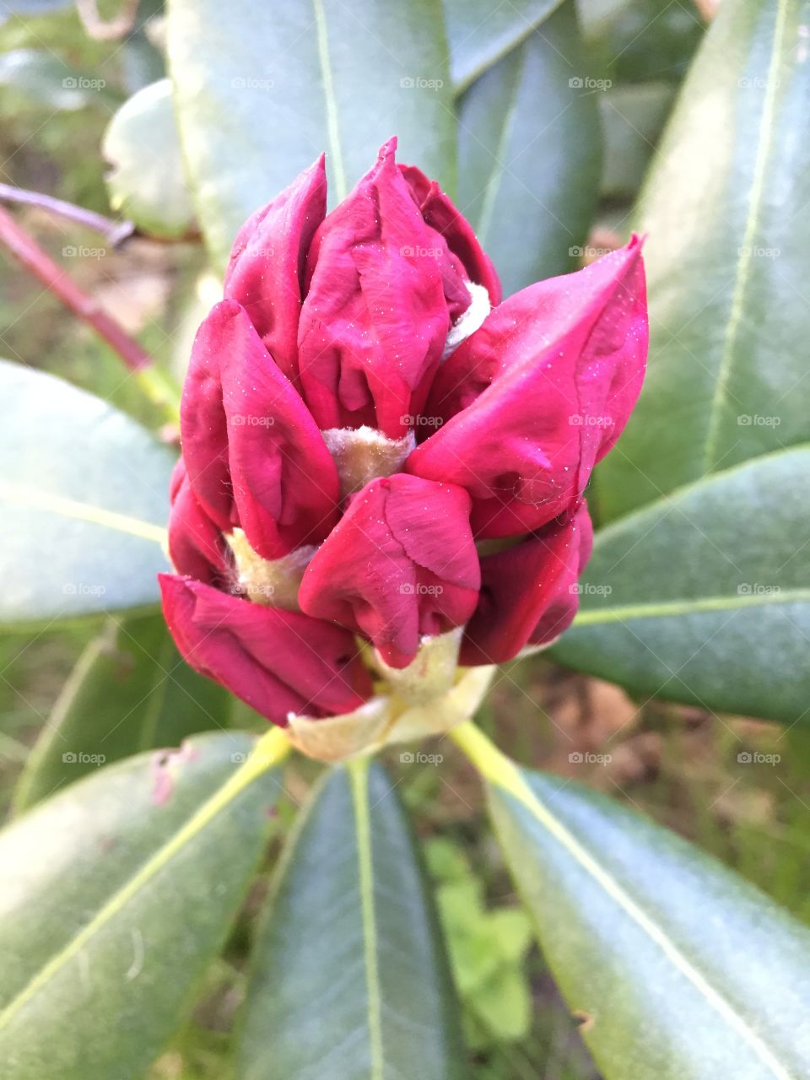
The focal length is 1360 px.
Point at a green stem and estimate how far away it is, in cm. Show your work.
Location: (487, 757)
Edges: (457, 727), (521, 794)
Size in pixels = √((521 - 457)² + (794 - 727)²) = 93 px
Physical size ≈ 1.3 cm
Distance from the camera = focal length · physical size / size in pixels = 1360 · 1.3 / 93 = 19.0 cm
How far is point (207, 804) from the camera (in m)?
0.179
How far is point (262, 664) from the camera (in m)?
0.149
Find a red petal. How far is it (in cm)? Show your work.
Location: (371, 308)
Edges: (361, 424), (391, 139)
Size in pixels = √((391 - 361)² + (424 - 139)²) = 287 px
Physical size ≈ 2.8 cm
Distance from the camera = focal length · physical size / size in pixels = 1360 · 2.8 / 287 = 13.3 cm
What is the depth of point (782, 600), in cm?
18.0
